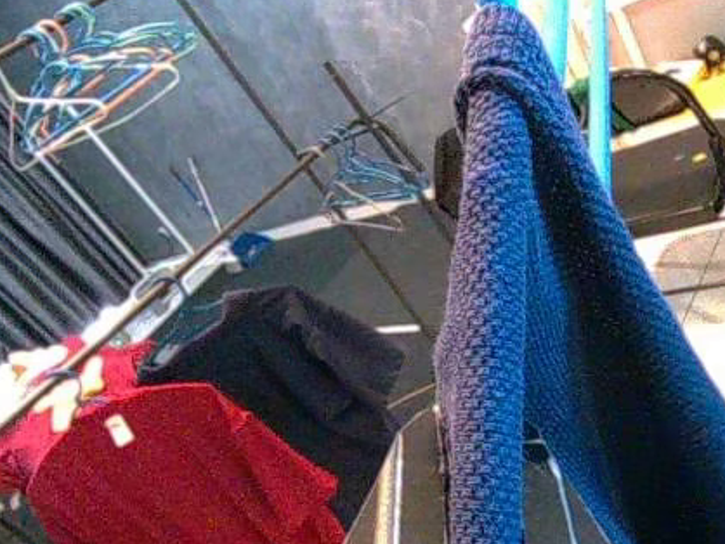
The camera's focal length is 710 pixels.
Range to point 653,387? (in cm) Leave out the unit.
9.5
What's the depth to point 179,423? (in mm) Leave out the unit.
1061
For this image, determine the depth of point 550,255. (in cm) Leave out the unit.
9.5
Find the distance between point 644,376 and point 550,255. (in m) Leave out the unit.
0.022
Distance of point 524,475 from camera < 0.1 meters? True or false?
true
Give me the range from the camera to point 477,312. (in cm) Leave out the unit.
7.7
